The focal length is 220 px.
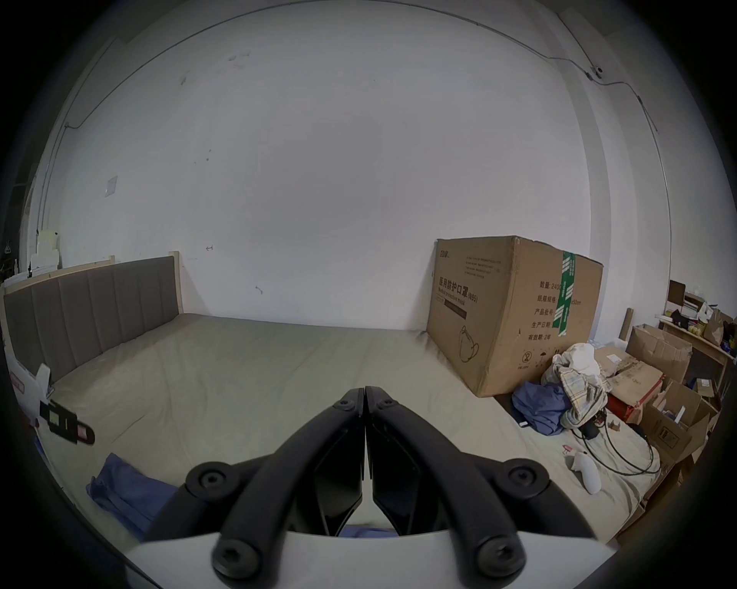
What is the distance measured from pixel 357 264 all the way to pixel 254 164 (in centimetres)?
80.0

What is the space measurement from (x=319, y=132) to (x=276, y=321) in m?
1.054

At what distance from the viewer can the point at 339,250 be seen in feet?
3.512

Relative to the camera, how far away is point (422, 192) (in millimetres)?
1028

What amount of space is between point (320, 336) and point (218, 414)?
1.962 ft

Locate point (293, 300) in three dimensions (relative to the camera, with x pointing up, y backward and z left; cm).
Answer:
(-2.9, -110.9, 39.5)

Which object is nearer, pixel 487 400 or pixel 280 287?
pixel 487 400

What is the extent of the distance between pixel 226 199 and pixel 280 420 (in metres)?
1.136

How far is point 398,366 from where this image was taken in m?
0.767

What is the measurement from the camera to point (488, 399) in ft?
1.873

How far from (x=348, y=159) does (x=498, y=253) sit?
0.853 meters

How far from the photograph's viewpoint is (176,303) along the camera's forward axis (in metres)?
0.997

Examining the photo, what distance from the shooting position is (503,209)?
1.061 meters

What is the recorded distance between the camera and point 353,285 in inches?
43.79

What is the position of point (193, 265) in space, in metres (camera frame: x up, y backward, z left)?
(0.178, -1.024, 1.050)

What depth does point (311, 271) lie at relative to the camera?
1.083m

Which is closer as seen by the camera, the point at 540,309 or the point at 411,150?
the point at 540,309

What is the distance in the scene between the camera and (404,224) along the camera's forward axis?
1.061m

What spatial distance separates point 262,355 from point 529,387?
931 millimetres

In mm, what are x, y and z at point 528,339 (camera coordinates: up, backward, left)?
(-135, -545, -491)
